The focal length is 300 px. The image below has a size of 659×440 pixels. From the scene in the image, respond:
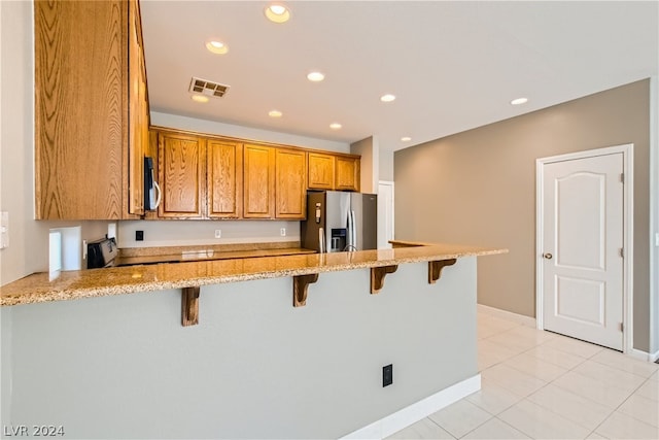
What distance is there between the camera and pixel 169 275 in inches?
42.2

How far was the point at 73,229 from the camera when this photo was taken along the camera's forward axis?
150cm

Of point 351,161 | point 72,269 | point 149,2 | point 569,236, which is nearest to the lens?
point 72,269

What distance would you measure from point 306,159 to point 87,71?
10.6 ft

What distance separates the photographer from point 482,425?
1.93 metres

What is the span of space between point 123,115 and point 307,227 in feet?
10.6

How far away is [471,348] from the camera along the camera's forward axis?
233 cm

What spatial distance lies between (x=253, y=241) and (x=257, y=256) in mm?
555

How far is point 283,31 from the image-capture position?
2.10m

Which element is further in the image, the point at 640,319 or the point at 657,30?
the point at 640,319

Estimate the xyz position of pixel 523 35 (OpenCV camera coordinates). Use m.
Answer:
(1.39, -1.32, 2.14)

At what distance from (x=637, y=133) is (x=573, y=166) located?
0.57 m

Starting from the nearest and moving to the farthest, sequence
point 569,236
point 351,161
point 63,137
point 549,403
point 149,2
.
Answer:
point 63,137
point 149,2
point 549,403
point 569,236
point 351,161

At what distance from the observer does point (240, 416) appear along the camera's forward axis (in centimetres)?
141

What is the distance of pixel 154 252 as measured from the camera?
372cm

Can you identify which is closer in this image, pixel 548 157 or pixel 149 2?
pixel 149 2

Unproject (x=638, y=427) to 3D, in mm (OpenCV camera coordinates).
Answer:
(1988, 1330, 1926)

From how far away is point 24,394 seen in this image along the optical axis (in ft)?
3.32

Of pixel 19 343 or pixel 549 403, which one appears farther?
pixel 549 403

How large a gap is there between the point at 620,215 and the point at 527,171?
3.35ft

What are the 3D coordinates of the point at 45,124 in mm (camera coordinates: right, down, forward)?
(-1089, -368, 1150)

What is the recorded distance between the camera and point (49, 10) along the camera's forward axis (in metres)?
1.18

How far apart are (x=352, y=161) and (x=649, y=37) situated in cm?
330
